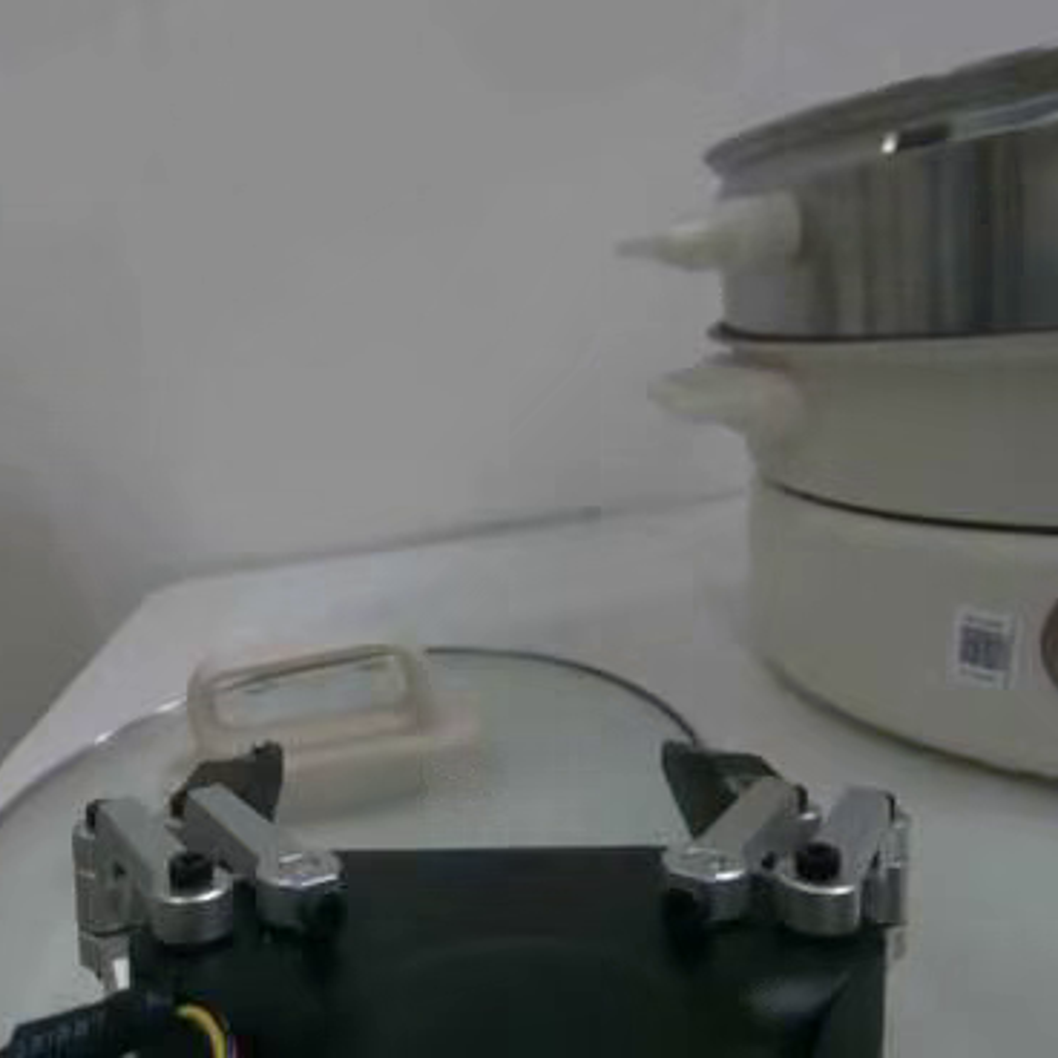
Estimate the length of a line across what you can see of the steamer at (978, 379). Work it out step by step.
Actual size ~ 20.5 cm
Opposite edges: (978, 64), (978, 763)
Size in pixels = 763 - 64 = 699 px
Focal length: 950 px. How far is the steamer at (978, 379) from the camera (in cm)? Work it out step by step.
Distance = focal length * actual size / size in pixels = 950 * 20.5 / 699 = 27.9 cm
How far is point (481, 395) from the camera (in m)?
0.691
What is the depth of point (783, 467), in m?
0.350
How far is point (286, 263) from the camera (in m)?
0.670
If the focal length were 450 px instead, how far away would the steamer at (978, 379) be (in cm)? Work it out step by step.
Distance = focal length * actual size / size in pixels = 450 * 20.5 / 699 = 13.2 cm
